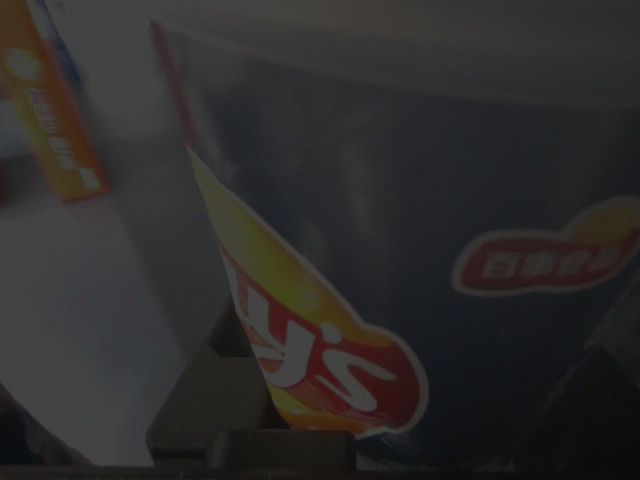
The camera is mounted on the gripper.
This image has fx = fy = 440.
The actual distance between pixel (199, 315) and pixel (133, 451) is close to 10.7cm.
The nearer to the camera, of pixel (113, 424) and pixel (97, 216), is pixel (113, 424).
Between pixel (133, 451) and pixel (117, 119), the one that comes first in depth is pixel (133, 451).
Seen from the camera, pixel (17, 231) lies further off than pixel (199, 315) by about 7.9cm.
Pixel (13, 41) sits 36.1cm from the camera.
